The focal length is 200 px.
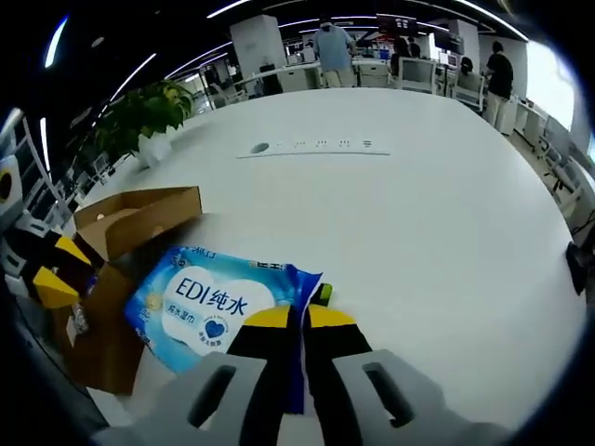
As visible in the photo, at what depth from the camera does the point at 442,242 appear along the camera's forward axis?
167 mm

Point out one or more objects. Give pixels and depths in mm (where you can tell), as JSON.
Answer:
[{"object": "potted plant", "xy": [139, 116]}, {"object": "power strip", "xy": [316, 147], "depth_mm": 340}]

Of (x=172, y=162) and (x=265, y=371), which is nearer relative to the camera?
(x=265, y=371)

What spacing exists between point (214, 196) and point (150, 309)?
20.8 centimetres

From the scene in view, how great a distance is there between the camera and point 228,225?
0.24m

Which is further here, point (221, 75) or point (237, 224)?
point (221, 75)

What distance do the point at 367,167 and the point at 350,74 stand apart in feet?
8.37

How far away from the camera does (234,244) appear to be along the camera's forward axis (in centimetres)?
22.1

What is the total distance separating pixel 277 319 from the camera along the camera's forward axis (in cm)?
8.7

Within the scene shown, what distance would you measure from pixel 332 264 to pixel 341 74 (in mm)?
2646

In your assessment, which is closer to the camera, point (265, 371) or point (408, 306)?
point (265, 371)

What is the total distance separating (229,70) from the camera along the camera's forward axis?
163.70 inches

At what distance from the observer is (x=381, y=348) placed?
120mm

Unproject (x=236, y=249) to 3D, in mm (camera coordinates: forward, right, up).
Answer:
(215, -71, -34)

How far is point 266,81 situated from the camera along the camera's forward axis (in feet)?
12.27

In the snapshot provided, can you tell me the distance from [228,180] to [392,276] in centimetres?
29.0

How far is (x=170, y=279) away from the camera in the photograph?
0.15 meters

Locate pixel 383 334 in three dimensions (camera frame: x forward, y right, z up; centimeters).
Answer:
(12.7, 6.8, -9.3)
